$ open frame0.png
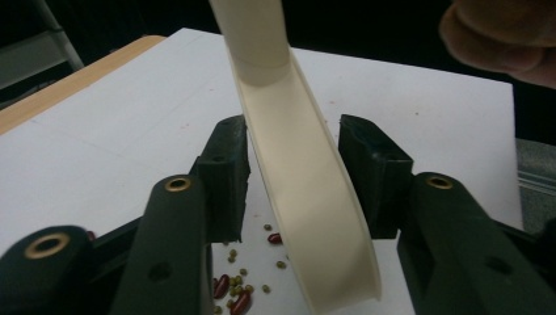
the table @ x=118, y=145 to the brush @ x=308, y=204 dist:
27.5 cm
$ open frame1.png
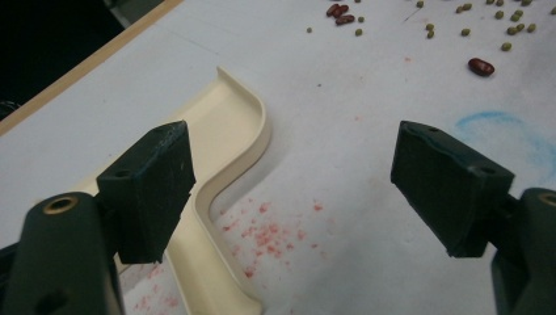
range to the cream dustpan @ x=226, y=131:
21.1 cm
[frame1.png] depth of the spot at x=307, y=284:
13.8 cm
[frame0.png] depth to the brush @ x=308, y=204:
8.7 cm
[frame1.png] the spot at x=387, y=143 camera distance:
16.8 cm
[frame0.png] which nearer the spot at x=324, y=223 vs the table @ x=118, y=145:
the spot at x=324, y=223
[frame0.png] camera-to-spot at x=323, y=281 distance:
8.2 cm
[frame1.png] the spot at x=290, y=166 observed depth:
17.9 cm
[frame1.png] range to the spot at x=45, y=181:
24.7 cm
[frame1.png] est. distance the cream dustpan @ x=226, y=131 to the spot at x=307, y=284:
12.1 cm
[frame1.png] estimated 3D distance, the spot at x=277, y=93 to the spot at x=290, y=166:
6.9 cm
